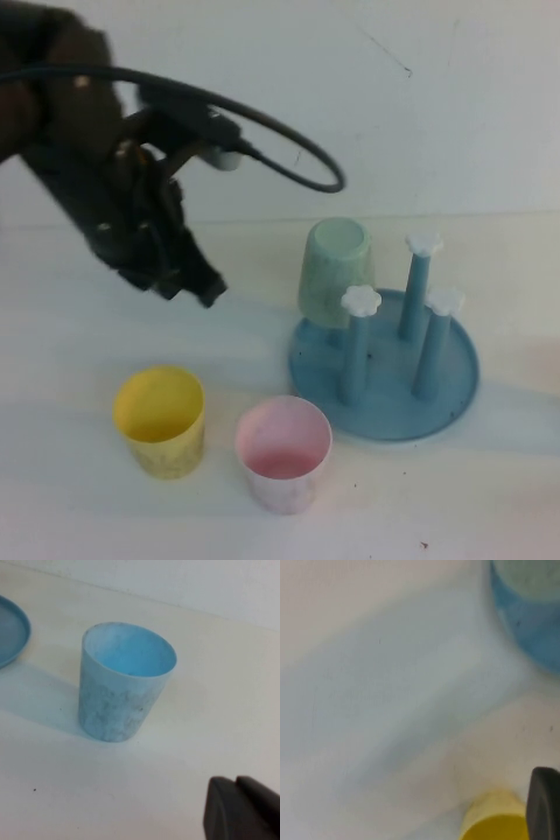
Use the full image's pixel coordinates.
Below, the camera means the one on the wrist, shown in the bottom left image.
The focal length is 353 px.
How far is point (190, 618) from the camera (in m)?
0.554
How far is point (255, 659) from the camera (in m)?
0.502
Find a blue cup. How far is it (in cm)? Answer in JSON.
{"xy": [122, 680], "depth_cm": 26.3}
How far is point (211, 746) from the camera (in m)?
0.355
